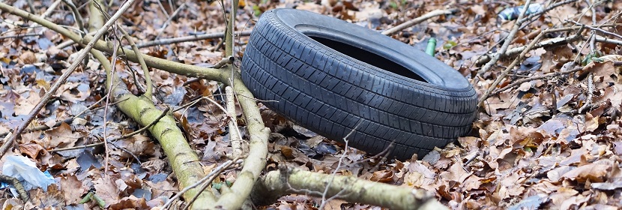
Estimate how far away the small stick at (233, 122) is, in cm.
323.0
